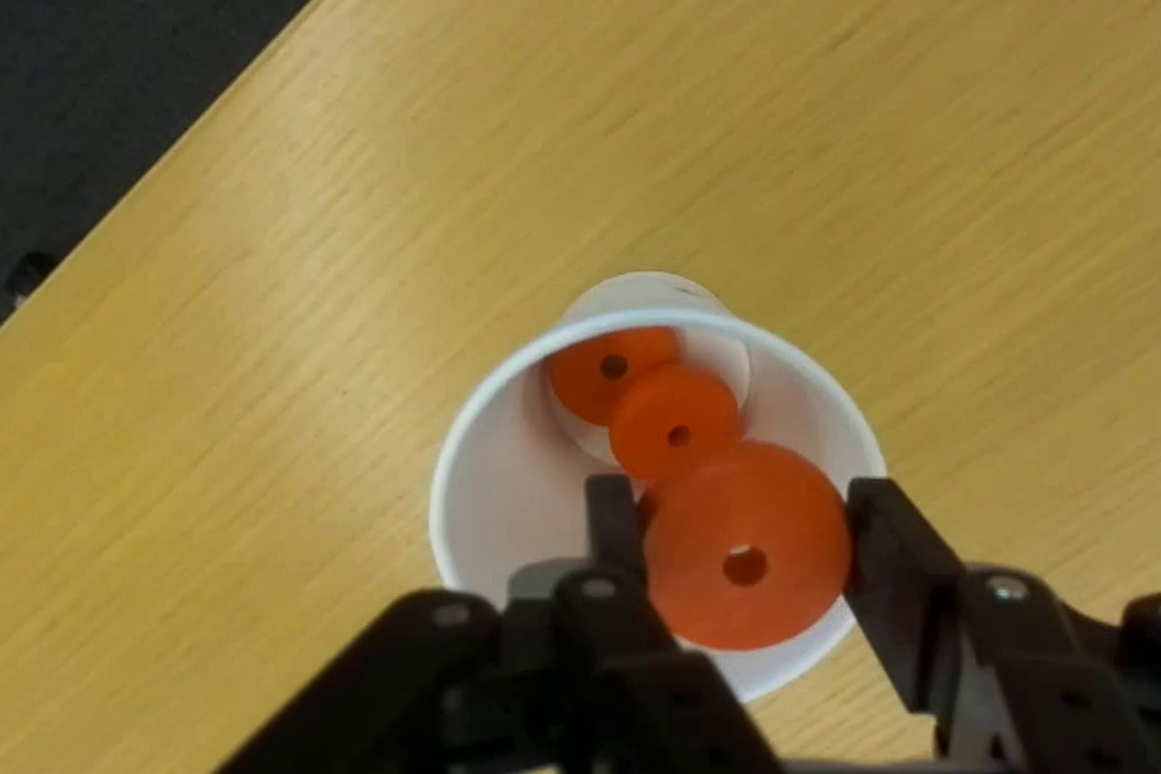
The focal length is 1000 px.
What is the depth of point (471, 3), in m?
0.267
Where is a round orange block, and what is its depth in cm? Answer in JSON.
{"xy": [750, 546], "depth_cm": 15.6}
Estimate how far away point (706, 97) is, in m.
0.271
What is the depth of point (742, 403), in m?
0.293
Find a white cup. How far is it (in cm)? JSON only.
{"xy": [520, 455], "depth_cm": 24.9}
